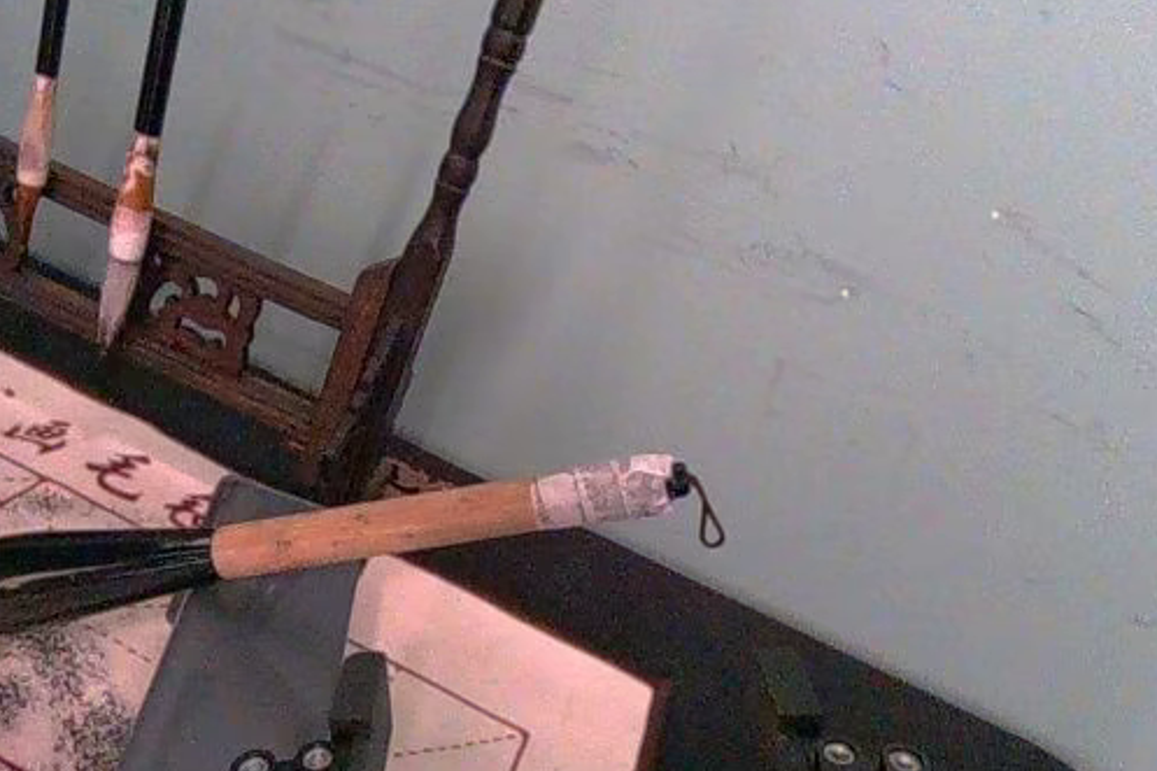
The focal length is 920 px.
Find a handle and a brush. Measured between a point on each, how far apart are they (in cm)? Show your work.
Handle: at (625, 487), depth ≈ 21.1 cm
Brush: at (133, 196), depth ≈ 30.5 cm
Gap across the image ≈ 17.7 cm
Depth gap = 30.5 - 21.1 = 9.4 cm
Distance = √(gap across the image² + depth gap²) = √(17.7² + 9.4²) = 20.0 cm
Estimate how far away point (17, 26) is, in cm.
45.2
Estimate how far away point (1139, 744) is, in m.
0.42
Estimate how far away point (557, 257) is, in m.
0.41
